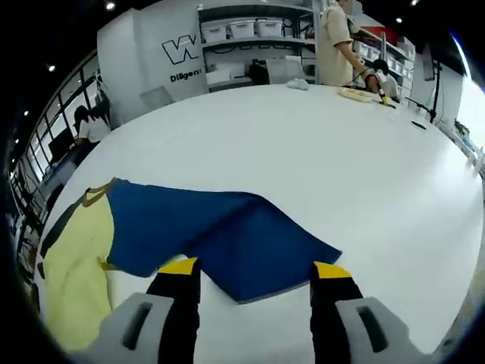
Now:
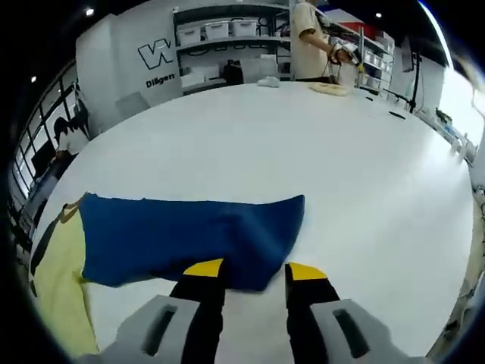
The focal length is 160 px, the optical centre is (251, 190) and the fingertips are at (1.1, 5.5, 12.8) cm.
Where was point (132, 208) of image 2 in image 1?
[164, 196]
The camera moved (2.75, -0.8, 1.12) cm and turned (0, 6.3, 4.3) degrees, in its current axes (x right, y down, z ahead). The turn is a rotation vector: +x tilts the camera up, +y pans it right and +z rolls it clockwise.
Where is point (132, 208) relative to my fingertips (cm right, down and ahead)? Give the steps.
In image 1: (164, 196)
Lens distortion: too large to triangulate
Estimated depth ≈ 17.7 cm
Right of the camera ≈ -16.5 cm
Down from the camera ≈ 2.6 cm
From the fingertips = (right, down, depth) - fingertips = (-16.5, 2.6, 17.7) - (1.1, 5.5, 12.8) = (-17.6, -2.9, 4.9) cm
Is that point where the fingertips would close? no
